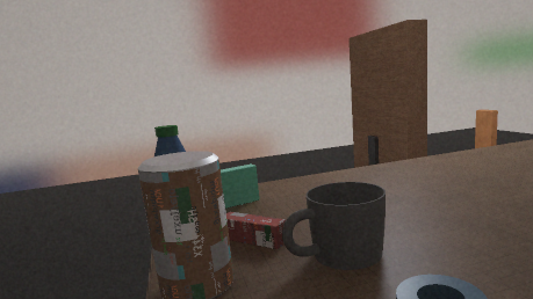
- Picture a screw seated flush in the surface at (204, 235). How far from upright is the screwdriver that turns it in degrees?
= 90
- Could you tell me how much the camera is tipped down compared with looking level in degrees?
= 10
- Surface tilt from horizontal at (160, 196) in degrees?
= 90
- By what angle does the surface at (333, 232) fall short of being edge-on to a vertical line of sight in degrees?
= 4
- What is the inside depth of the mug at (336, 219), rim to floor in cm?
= 6.2
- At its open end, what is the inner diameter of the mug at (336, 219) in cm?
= 7.5
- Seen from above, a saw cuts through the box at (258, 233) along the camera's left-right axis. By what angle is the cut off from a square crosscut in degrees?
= 55
